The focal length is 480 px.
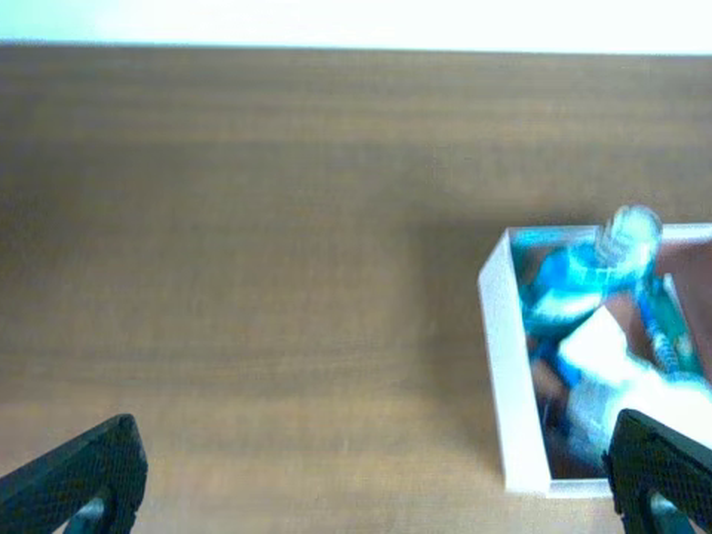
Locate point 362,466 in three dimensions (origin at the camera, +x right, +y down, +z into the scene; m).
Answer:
(0.006, 0.165, 0.397)

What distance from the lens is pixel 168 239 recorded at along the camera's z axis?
0.486 meters

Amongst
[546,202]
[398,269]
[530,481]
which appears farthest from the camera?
[546,202]

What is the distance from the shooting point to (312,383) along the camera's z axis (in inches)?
16.76

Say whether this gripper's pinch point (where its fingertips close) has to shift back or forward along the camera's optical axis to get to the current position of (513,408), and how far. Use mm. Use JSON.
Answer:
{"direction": "forward", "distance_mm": 275}

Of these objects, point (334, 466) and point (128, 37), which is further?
point (128, 37)

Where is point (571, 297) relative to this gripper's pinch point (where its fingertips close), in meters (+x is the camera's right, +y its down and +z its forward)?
(0.158, -0.011, 0.257)

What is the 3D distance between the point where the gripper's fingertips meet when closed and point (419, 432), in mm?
335

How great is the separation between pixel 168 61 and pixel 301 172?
0.232 metres

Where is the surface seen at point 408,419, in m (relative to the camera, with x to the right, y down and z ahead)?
(0.046, 0.131, 0.413)

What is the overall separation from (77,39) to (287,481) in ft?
1.847

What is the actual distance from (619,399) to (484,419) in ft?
0.433

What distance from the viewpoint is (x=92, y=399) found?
0.421 meters

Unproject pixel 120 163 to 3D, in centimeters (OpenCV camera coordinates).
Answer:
(-25.0, -11.0, 52.4)

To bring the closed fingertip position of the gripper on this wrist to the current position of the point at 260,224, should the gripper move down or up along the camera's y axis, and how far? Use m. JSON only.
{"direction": "up", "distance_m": 0.077}

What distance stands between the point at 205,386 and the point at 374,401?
14.8cm

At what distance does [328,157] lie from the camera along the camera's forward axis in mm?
529

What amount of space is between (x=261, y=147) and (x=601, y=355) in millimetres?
400

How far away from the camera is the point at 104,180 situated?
1.690ft

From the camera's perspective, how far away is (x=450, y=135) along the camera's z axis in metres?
0.543

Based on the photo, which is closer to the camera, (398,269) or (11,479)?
(11,479)

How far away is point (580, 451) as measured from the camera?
361 millimetres

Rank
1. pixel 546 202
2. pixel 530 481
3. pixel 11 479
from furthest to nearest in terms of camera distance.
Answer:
pixel 546 202 > pixel 530 481 > pixel 11 479

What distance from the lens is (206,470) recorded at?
39.7 cm

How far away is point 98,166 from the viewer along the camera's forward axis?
0.522 metres

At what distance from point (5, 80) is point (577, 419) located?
69.0cm

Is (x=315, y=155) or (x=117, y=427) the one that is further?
(x=315, y=155)
